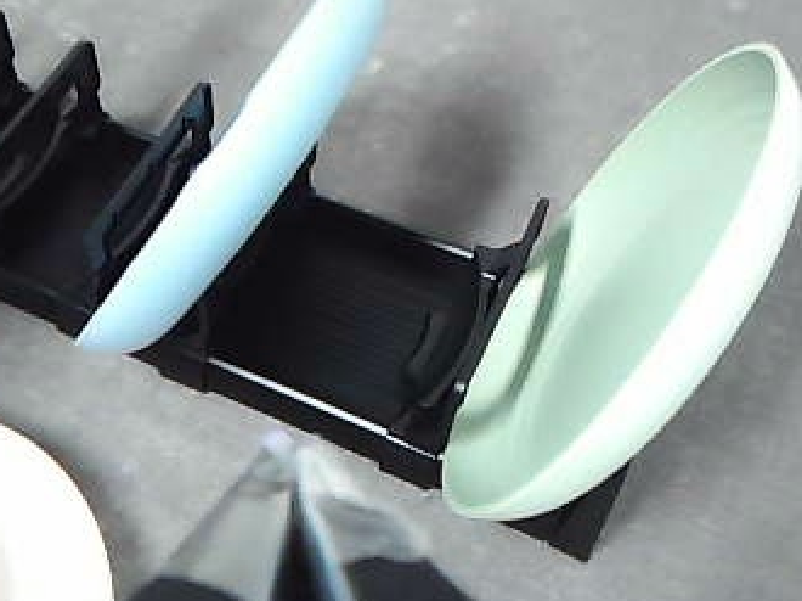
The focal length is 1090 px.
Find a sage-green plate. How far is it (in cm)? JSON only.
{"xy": [635, 290], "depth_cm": 42.0}
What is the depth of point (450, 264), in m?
0.515
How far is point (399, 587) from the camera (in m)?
0.095
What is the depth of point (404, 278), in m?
0.522
